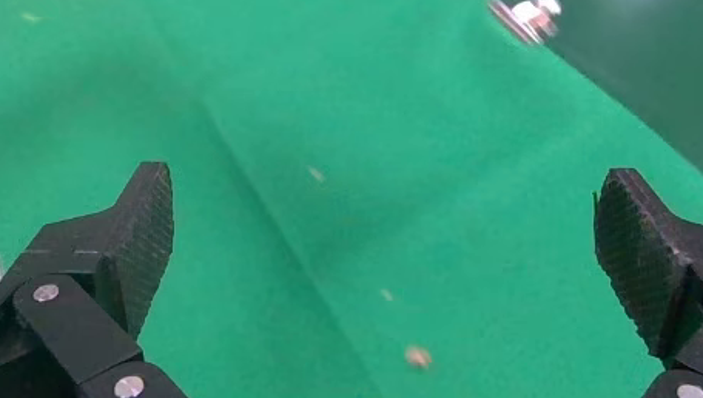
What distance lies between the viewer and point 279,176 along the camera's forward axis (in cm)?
64.4

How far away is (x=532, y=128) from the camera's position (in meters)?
0.616

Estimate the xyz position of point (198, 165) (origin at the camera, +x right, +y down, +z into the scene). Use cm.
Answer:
(-15.4, -3.4, 67.2)

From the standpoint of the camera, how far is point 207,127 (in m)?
0.697

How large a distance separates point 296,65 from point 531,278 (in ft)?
1.111

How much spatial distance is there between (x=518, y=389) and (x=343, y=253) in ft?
0.590

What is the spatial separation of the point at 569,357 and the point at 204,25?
1.778ft

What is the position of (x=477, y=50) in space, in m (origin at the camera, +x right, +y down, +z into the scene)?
(0.128, -0.152, 0.678)

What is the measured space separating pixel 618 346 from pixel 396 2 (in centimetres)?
42.7

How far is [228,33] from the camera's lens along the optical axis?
77.0 centimetres

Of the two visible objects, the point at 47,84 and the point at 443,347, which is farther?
the point at 47,84

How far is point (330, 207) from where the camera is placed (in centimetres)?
61.5

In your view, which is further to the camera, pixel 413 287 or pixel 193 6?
pixel 193 6

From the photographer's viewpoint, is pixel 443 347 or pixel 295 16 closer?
pixel 443 347

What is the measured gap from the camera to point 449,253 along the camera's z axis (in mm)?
570

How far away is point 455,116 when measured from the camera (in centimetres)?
64.1

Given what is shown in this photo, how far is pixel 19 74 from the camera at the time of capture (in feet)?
2.646

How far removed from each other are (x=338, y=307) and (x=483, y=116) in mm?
226

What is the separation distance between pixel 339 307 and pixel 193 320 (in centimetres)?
12.8

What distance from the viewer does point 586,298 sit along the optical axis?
1.733 ft

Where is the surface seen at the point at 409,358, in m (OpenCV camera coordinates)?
(0.045, 0.123, 0.534)
